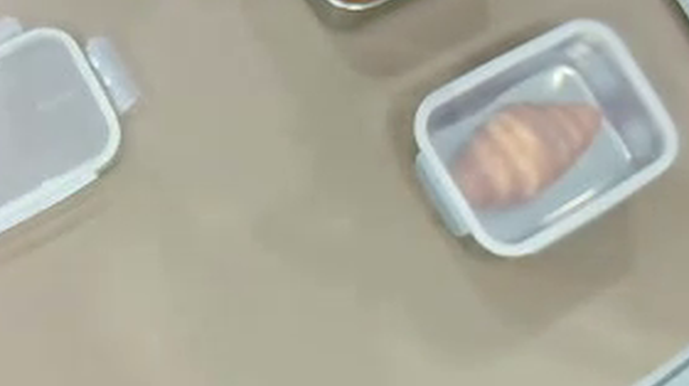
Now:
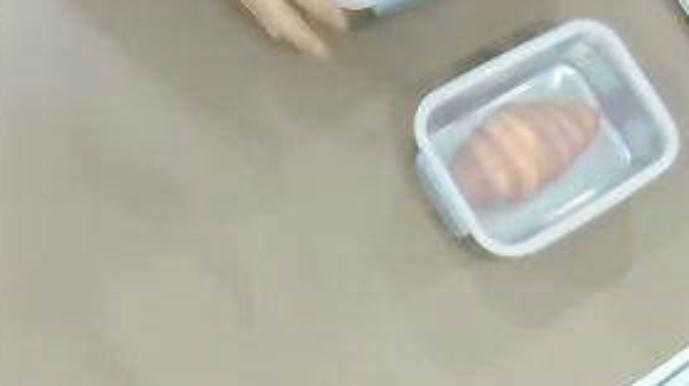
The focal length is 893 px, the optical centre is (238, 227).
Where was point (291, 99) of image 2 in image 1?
[292, 100]
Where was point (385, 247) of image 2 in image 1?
[385, 247]
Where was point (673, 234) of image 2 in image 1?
[672, 234]
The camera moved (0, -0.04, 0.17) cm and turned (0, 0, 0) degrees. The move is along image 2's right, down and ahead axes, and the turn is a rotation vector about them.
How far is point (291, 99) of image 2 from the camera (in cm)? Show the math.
Match in image 1: (292, 100)
Lens distortion: small
With the camera's turn undone = (292, 100) rotated by (0, 0, 0) degrees = (292, 100)
Parallax in x = 292 − 291 = 1 px, too small to triangulate
Estimated depth ≈ 68.1 cm
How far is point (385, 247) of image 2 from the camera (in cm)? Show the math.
Match in image 1: (385, 247)
Lens distortion: small
With the camera's turn undone = (385, 247) rotated by (0, 0, 0) degrees = (385, 247)
Parallax in x = 385 − 385 = 0 px, too small to triangulate
Estimated depth ≈ 65.7 cm
